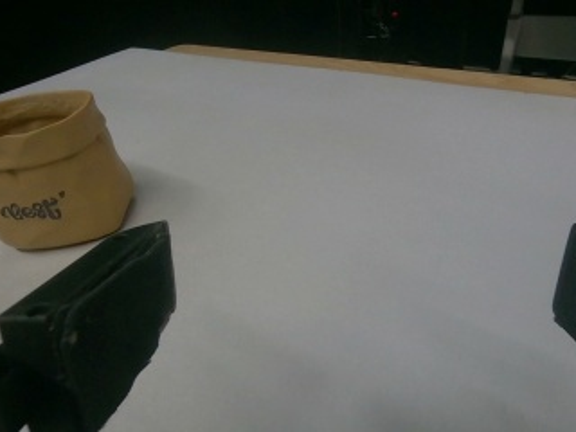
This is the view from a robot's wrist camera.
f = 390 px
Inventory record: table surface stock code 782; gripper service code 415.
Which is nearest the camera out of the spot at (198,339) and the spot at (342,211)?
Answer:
The spot at (198,339).
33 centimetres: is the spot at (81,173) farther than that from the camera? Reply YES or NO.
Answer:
NO.
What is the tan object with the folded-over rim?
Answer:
It is a small, open-topped pouch or soft storage bag.
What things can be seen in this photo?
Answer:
A tan pouch, a white tabletop and dark gripper fingers.
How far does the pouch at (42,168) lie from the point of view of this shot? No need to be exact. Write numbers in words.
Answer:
Twenty-two centimetres.
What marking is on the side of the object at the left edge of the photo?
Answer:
It has dark, cursive-style lettering that seems to include "best".
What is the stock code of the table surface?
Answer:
782
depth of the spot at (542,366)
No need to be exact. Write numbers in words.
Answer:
Fifteen centimetres.
